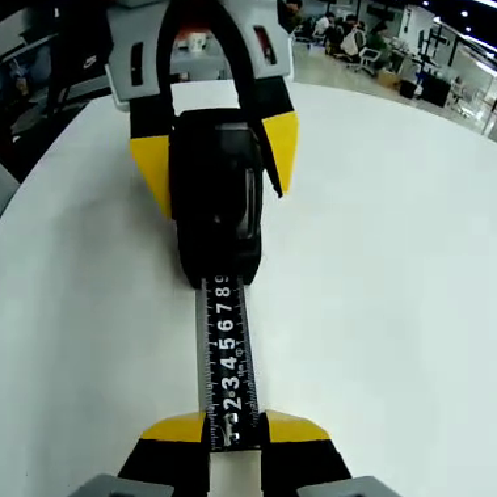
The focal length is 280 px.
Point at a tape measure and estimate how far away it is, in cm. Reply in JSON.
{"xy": [232, 408], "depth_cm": 11.8}
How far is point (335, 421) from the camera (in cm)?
12.4
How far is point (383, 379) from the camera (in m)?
0.14
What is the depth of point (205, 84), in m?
0.39
